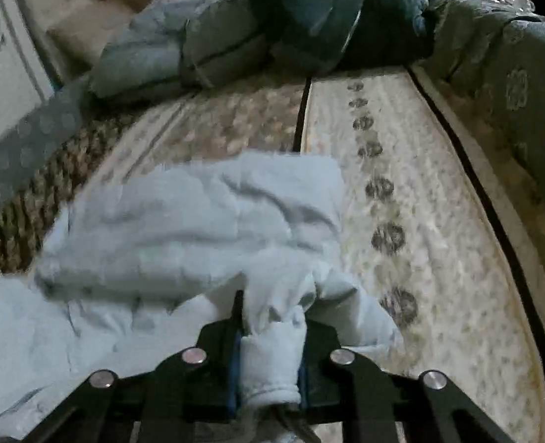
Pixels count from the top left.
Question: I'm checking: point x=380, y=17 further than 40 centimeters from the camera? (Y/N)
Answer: Y.

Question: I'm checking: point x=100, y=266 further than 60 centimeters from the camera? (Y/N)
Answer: N.

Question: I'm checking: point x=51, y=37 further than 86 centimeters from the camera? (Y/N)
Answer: Y.

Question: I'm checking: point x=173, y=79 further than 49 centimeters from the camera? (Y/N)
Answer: Y.

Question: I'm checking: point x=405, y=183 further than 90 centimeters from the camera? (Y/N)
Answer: N.

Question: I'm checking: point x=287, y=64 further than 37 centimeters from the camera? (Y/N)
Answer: Y.

